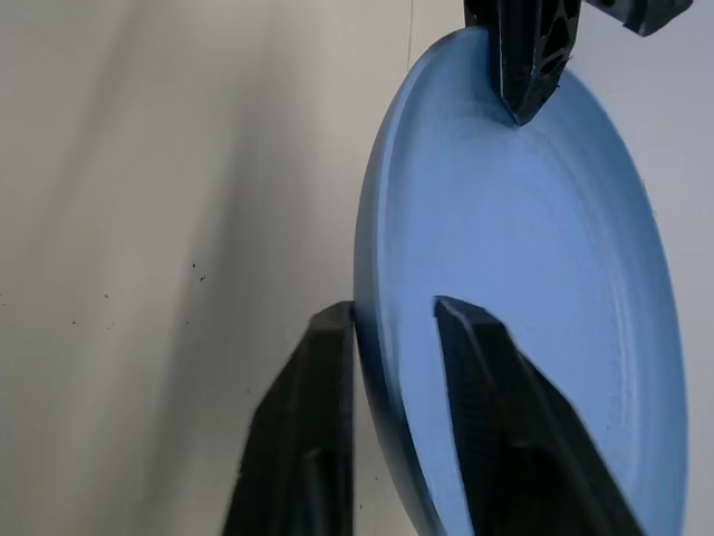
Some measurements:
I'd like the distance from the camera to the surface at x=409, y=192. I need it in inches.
5.0
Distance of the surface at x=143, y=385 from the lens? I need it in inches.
6.9
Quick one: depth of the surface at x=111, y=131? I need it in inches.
7.4
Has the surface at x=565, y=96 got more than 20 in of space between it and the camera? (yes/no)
no
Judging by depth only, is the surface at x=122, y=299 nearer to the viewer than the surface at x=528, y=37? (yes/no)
no
